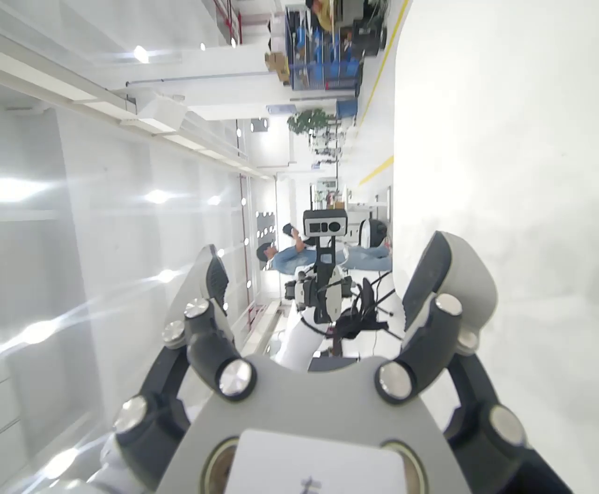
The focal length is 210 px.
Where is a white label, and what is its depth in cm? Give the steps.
Location: (271, 462)
Edges: (233, 461), (402, 461)
Size in the image = 402 − 233 = 169 px
Real size ≈ 3.5 cm
Depth = focal length × real size ÷ size in the image = 210 × 3.5 ÷ 169 = 4.3 cm
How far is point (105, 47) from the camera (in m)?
3.518
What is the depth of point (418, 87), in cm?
36.7
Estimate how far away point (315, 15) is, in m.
3.435
